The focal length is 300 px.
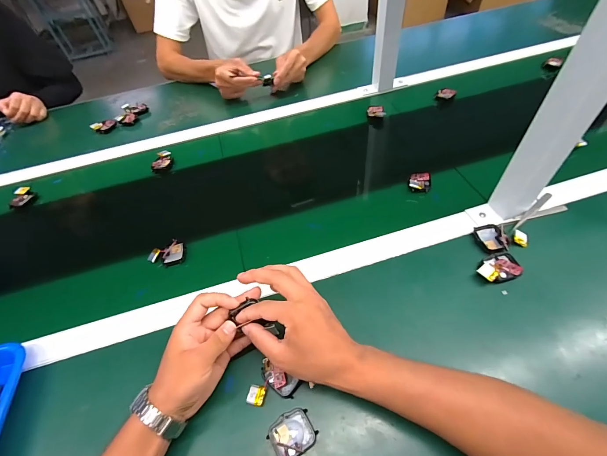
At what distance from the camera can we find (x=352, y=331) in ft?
1.315

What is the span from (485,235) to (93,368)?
56.1cm

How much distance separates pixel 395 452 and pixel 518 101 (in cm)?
64.2

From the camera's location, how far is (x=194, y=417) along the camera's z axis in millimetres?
328

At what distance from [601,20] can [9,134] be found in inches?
43.68

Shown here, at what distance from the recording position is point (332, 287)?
0.429 metres

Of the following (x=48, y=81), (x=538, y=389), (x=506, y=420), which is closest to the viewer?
(x=506, y=420)

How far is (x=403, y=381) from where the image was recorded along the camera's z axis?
0.283 metres

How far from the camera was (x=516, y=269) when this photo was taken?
1.308 ft

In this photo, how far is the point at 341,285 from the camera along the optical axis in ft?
1.415

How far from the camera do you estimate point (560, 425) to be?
248 millimetres

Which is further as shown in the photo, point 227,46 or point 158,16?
point 227,46

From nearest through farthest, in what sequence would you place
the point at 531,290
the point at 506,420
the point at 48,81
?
the point at 506,420 < the point at 531,290 < the point at 48,81

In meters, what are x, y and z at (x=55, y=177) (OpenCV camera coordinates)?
(-0.521, -0.107, 0.632)

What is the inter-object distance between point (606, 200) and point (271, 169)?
92.8cm

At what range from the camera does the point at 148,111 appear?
76.8 cm

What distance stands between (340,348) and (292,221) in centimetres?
25.1

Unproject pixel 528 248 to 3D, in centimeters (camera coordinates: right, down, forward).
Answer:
(31.5, 2.8, 42.3)

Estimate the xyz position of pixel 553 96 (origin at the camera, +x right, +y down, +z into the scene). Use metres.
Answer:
(0.282, -0.148, 0.339)

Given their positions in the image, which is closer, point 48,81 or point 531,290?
point 531,290

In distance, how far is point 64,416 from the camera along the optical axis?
34.9 centimetres

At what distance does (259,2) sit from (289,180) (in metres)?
0.550

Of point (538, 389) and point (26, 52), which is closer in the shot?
point (538, 389)
